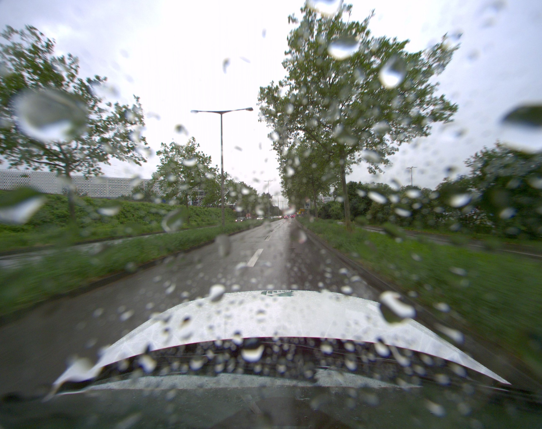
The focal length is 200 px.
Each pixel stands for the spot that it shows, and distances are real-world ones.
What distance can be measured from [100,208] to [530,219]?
4623cm

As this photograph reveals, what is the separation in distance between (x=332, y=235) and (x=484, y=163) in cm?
781

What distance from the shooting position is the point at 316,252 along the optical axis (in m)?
7.88

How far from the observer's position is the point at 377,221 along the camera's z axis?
23.2 metres

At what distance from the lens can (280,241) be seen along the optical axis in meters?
11.2

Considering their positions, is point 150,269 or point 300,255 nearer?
point 150,269

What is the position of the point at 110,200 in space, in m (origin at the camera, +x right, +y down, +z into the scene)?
(-30.80, -2.31, 37.98)

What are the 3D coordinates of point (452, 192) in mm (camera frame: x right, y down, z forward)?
(11670, -1340, 13325)

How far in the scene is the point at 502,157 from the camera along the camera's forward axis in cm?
960

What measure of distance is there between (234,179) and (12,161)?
1204 inches

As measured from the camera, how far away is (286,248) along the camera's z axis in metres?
8.90

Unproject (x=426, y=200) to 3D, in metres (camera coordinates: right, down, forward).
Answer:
(11.64, -0.99, 15.53)

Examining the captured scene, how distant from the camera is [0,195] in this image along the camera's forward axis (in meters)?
23.4

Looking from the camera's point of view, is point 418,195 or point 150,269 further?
point 418,195

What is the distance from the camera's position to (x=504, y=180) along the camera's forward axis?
35.3ft

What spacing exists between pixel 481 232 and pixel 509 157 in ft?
13.8

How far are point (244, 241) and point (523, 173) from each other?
45.5 ft

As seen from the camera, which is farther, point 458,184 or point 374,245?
point 458,184

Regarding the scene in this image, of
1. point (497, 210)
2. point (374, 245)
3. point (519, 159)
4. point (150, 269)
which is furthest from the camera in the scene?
point (497, 210)

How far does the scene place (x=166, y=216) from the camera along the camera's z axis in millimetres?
46064

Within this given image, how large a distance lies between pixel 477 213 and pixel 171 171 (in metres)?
29.8

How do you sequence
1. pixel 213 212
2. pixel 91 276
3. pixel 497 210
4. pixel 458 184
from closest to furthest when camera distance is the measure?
1. pixel 91 276
2. pixel 497 210
3. pixel 458 184
4. pixel 213 212

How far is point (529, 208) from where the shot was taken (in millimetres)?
9457
